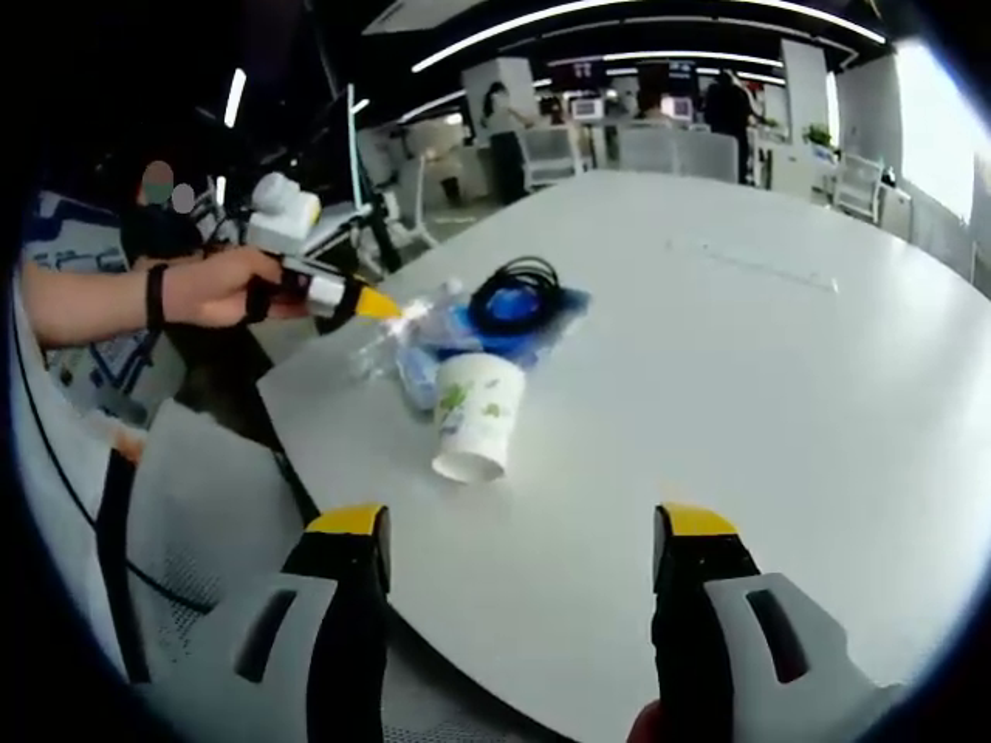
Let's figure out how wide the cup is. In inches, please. roughly 2.4 inches
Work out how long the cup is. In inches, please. close to 3.9 inches
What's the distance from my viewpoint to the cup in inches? 8.6 inches or so.
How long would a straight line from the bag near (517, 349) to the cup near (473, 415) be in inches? Around 4.6 inches, point to point.
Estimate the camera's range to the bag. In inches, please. About 12.6 inches from the camera.
